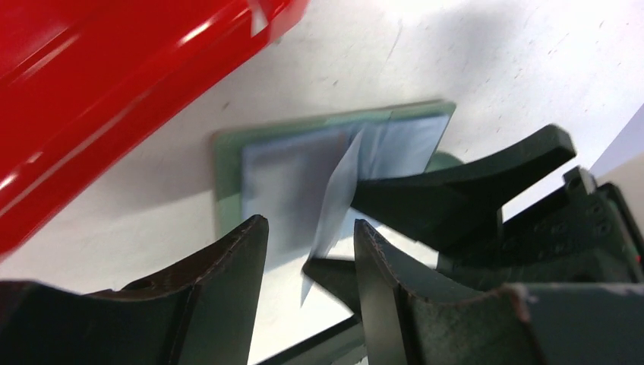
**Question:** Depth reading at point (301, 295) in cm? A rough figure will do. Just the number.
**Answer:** 27

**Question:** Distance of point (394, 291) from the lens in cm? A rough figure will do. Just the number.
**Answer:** 7

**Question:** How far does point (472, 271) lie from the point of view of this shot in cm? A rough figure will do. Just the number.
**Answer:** 14

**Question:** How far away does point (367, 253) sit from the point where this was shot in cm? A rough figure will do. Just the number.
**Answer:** 10

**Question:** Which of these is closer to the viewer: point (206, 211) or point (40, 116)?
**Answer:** point (40, 116)

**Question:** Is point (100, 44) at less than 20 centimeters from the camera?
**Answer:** yep

